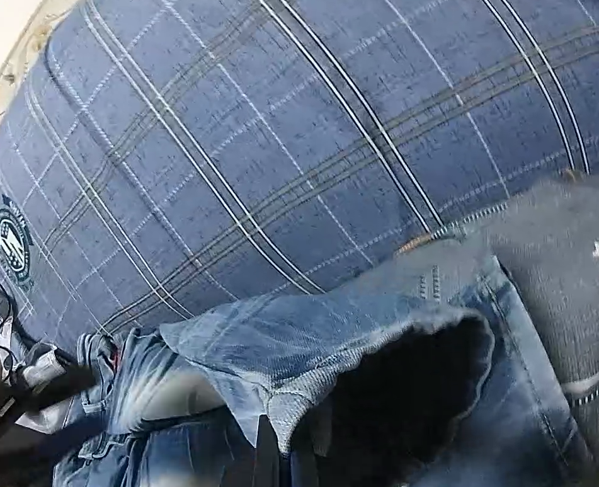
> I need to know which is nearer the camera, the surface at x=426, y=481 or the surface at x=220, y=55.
The surface at x=426, y=481.
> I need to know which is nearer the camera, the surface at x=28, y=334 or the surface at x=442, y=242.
The surface at x=442, y=242.
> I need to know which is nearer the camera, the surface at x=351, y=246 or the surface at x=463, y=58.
The surface at x=463, y=58.
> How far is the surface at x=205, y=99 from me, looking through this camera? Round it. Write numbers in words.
Fourteen inches.
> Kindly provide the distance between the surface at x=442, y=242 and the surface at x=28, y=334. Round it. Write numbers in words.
Twenty-nine inches.
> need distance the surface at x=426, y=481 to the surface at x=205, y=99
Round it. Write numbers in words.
Fifteen inches.
